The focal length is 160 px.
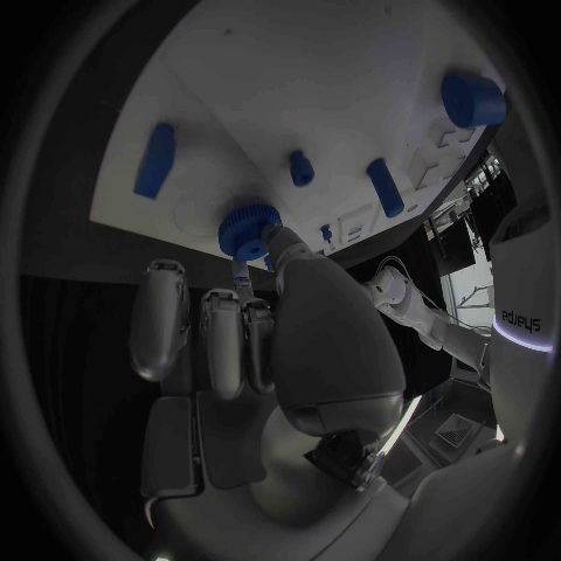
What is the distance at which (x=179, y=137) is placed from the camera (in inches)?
2.41

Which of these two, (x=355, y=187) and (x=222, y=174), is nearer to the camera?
(x=222, y=174)

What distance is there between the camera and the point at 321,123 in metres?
0.066

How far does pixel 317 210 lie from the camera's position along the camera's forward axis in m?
0.150

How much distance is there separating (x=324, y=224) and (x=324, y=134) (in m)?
0.149

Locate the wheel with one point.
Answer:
(247,229)

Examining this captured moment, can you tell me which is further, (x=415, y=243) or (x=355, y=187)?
(x=415, y=243)

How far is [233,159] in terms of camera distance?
88 millimetres

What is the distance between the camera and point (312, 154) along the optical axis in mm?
84

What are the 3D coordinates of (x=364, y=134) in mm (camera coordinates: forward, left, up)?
(74, -56, 74)

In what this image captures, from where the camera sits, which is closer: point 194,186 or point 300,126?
point 300,126

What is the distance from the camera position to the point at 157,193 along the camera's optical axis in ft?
0.192

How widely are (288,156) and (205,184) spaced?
0.196 feet

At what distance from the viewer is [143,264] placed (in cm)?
16.0

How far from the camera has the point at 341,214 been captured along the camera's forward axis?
7.79 inches

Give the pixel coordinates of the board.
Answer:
(292, 95)

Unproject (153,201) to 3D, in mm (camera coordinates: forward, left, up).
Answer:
(89, 89, 46)

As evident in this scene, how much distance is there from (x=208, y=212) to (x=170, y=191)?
39mm

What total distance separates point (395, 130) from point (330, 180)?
60 mm
